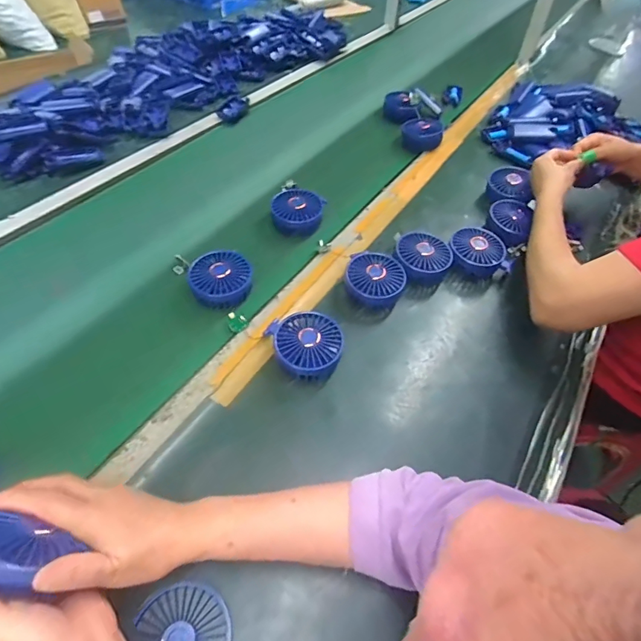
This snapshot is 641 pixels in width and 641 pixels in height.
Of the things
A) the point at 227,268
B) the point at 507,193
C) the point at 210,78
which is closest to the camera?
the point at 227,268

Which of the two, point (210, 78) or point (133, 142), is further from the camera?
point (210, 78)

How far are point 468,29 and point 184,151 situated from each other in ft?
2.87

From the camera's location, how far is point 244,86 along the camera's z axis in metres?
0.98

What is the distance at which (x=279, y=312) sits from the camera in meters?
0.61

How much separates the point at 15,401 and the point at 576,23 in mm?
1859

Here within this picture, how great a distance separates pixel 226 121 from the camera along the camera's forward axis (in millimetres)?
848

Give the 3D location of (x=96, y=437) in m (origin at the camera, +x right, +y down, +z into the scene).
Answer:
(-0.265, 0.138, 0.532)

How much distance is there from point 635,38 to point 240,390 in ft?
5.02

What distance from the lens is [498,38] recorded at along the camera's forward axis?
109.4 cm

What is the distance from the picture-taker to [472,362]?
0.59 m

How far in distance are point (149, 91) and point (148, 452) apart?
0.80 metres

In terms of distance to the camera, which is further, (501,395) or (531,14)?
(531,14)

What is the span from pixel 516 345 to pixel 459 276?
136mm

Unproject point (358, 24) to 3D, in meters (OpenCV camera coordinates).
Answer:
(0.140, -1.084, 1.511)

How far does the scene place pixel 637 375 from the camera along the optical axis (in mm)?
670

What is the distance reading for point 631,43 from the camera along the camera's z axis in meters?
1.22

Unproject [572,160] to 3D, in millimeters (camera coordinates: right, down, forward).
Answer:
(421, -268, 687)

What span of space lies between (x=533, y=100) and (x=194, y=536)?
1.11 m

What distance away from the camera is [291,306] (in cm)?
61.8

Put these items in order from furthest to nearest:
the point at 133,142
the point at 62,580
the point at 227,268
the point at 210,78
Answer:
the point at 210,78 > the point at 133,142 > the point at 227,268 > the point at 62,580

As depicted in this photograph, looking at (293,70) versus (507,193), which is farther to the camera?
(293,70)

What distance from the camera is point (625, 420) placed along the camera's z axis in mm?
768
